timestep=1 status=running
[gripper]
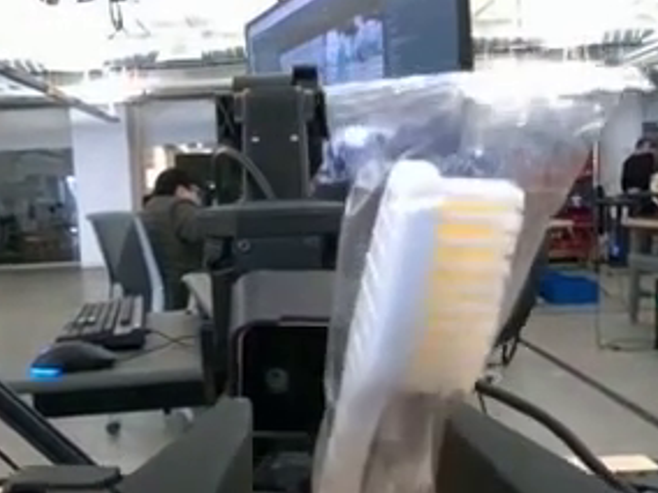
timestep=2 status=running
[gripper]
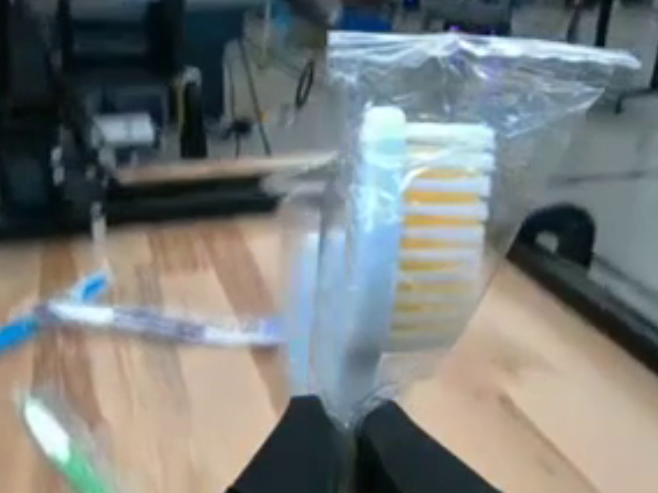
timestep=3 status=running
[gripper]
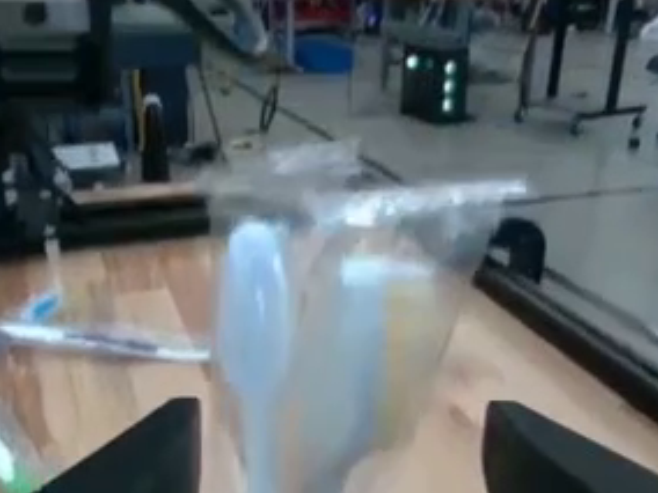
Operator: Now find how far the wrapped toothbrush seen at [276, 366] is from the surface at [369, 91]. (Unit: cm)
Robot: 592.3 cm
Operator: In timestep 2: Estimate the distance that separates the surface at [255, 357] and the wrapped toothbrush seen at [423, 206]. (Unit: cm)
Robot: 38.4 cm
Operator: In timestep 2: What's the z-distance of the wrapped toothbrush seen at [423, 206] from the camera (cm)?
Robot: 9.0 cm
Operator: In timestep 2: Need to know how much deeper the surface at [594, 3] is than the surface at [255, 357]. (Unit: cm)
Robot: 478.2 cm
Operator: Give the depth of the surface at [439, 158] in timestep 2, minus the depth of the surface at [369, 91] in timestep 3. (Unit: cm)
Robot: -582.0 cm
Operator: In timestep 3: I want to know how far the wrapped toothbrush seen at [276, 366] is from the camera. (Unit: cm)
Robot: 11.8 cm
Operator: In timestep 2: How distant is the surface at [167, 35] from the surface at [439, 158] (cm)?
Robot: 14.9 cm
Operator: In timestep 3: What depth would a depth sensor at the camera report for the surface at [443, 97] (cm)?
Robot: 505.7 cm
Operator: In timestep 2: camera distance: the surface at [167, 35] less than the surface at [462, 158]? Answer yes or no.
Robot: no
